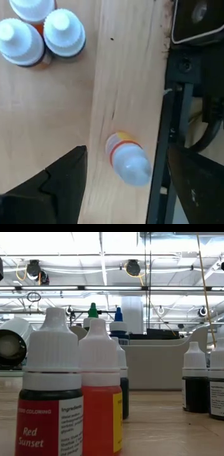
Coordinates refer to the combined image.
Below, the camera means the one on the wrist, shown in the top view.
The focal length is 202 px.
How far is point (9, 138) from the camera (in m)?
0.118
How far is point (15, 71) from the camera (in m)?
0.114
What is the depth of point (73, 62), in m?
0.118
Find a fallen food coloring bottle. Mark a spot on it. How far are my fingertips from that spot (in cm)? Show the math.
Where the fingertips would meet: pixel (125, 149), depth: about 11.0 cm
Fallen food coloring bottle: pixel (127, 160), depth: about 9.2 cm
Forward = object depth - fingertip depth = 9.2 - 11.0 = -1.8 cm
Right of the fingertips: about -0.1 cm
Down from the fingertips: about 0.2 cm
Straight-line distance = sqrt(forward^2 + right^2 + down^2) = sqrt((-1.8)^2 + (-0.1)^2 + 0.2^2) = 1.8 cm
